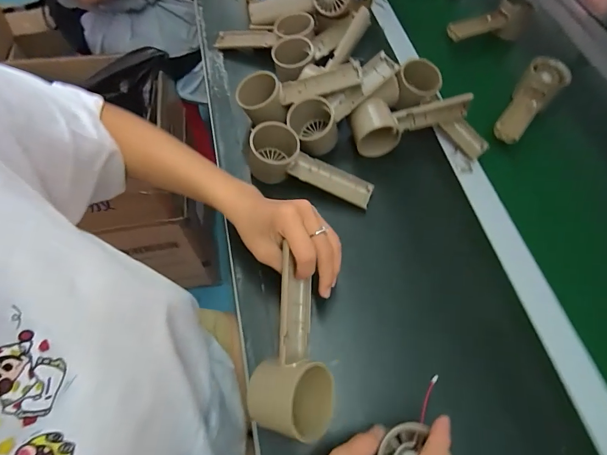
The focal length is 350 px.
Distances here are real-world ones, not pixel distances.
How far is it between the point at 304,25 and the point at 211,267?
0.732m

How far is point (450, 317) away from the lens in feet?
1.389

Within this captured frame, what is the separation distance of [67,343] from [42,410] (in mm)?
31

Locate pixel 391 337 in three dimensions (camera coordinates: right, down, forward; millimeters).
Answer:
(111, 137, 437)

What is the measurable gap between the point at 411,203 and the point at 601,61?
0.560 metres

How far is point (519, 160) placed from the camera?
650mm

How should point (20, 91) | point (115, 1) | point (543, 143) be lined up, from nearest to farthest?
point (20, 91) → point (543, 143) → point (115, 1)

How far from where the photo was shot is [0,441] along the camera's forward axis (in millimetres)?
158

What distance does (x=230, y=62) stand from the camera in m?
0.552

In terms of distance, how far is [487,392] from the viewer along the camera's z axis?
386 millimetres

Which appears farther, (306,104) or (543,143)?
(543,143)

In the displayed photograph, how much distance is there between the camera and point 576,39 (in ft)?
2.208

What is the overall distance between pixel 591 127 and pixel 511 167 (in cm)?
13.4

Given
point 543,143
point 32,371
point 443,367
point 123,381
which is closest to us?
point 32,371

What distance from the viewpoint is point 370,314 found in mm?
450

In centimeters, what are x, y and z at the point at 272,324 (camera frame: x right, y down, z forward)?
(-3.2, 10.1, 36.9)

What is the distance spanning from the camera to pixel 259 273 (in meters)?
0.390

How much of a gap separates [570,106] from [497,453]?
56.8cm

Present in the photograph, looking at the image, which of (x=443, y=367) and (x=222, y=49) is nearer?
(x=443, y=367)

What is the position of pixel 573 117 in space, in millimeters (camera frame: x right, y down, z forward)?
(468, -191, 590)

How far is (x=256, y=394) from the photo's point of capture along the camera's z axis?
0.300m

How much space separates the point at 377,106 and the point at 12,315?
0.409 meters

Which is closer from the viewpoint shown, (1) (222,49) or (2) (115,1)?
(1) (222,49)
